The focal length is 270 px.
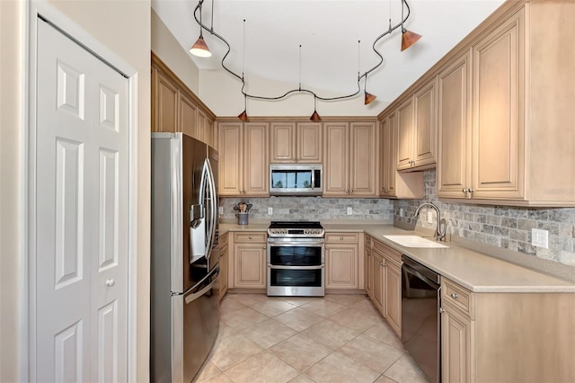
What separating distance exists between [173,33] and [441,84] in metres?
2.76

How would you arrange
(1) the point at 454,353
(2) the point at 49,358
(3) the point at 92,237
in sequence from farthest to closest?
(1) the point at 454,353 > (3) the point at 92,237 > (2) the point at 49,358

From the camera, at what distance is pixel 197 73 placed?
3.94 m

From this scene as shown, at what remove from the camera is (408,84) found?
3062 mm

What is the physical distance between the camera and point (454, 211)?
2.61 m

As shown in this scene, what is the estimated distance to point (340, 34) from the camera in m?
2.46

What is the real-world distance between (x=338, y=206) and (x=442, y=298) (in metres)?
2.49

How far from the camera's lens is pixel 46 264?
3.32 ft

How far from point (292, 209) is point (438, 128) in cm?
239

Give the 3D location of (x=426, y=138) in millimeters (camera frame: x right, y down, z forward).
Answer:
(1280, -493, 2494)

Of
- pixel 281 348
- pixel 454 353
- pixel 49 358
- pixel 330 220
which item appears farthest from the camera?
pixel 330 220

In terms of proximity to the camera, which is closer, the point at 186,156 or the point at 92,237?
the point at 92,237

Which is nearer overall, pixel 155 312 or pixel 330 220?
pixel 155 312

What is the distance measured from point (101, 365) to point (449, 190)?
2482mm

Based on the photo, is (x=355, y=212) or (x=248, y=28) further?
(x=355, y=212)

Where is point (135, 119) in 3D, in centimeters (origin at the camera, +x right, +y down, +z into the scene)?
(-87, -41, 154)

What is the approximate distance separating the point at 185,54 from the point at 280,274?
3.07m

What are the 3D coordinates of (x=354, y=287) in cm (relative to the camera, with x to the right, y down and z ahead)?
(89, 127, 360)

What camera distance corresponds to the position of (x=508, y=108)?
1.56 meters

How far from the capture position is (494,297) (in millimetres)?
1441

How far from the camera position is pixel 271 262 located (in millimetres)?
3557

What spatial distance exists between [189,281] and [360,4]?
237cm

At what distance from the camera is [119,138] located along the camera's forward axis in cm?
144
